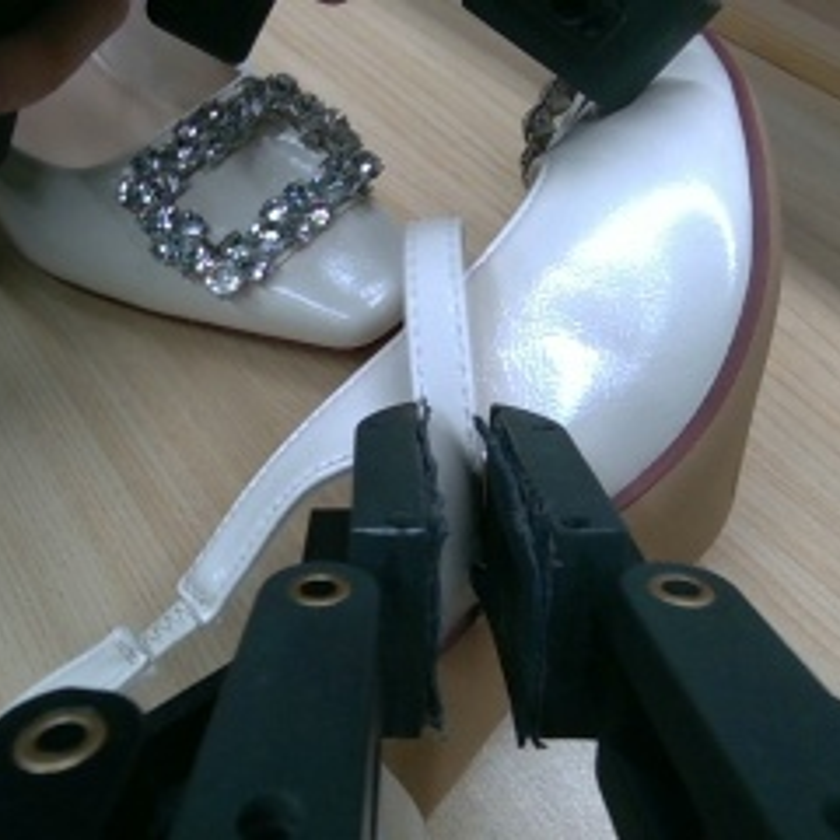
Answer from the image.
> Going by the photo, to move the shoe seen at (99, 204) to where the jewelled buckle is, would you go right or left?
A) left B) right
B) right
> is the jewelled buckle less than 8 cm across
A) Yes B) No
A) Yes
